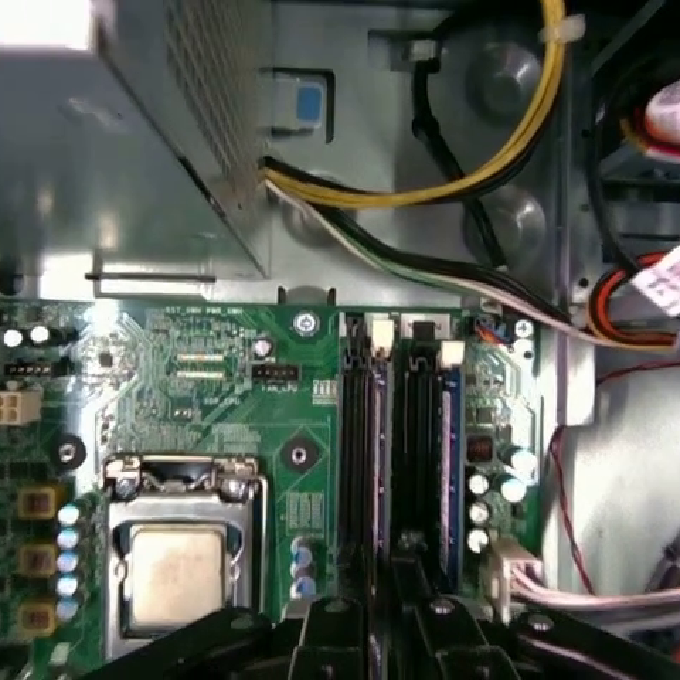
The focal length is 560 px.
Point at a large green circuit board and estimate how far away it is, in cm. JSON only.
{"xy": [160, 378], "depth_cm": 18.4}
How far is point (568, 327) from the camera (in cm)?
17.8
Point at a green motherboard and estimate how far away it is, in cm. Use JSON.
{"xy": [50, 418], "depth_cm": 18.2}
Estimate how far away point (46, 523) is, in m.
0.18
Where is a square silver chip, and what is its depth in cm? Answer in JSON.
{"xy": [176, 584], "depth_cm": 17.8}
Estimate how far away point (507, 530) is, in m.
0.18
